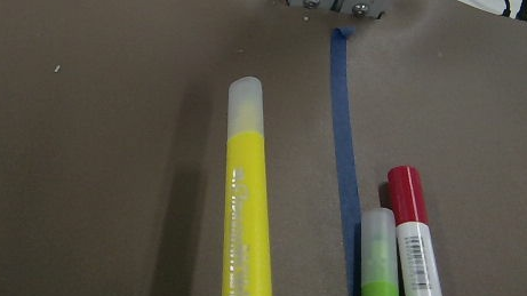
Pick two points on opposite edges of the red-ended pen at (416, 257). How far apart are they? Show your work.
Actual size ≈ 1.5 cm
Opposite edges: (400, 261), (433, 254)
Size in the image = √((433 - 400)² + (261 - 254)²) = 34 px
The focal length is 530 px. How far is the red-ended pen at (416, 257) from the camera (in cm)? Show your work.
Depth = focal length × actual size / size in the image = 530 × 1.5 / 34 = 23.4 cm
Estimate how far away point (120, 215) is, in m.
0.242
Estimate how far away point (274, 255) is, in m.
0.238
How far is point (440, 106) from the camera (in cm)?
31.2
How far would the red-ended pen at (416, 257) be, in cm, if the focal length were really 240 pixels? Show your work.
Depth = focal length × actual size / size in the image = 240 × 1.5 / 34 = 10.6 cm
